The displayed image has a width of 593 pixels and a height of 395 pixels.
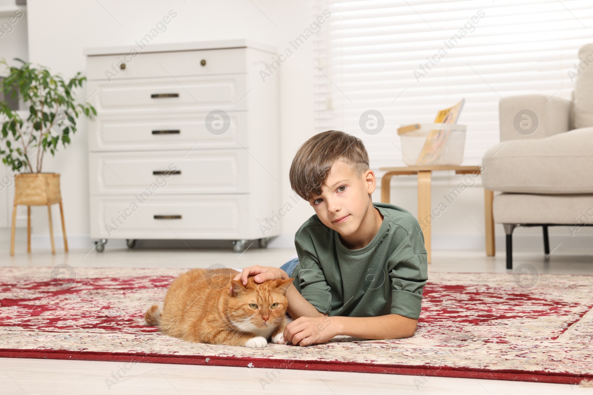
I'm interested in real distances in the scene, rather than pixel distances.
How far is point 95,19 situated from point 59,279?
7.32ft

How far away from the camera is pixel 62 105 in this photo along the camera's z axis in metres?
3.69

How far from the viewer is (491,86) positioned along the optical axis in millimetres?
3329

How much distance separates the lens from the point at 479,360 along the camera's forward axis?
983 millimetres

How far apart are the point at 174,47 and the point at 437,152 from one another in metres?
1.63

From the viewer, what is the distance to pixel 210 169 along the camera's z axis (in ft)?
10.8

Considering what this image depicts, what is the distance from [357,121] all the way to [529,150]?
1458 mm

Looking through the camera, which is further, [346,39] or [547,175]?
[346,39]

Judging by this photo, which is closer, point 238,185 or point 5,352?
point 5,352

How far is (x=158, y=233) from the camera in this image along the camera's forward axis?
338 centimetres

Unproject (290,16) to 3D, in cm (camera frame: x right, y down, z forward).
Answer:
(-4, -113, 360)

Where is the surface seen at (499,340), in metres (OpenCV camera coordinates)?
(0.41, 0.29, 1.14)

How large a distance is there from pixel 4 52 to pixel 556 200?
3.97 m

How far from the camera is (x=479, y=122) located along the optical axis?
3.34 m

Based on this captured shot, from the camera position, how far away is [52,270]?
251 cm

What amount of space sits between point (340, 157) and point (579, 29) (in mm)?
2681

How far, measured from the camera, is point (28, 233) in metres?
3.58

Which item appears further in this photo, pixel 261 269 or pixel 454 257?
pixel 454 257

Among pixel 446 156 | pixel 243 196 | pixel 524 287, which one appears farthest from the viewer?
pixel 243 196

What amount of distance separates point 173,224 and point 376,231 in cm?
233

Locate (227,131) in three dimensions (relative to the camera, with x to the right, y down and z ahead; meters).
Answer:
(-0.39, -0.38, 3.27)

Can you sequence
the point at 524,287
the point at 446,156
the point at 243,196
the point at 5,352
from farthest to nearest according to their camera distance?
the point at 243,196
the point at 446,156
the point at 524,287
the point at 5,352

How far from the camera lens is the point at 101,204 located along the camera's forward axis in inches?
136
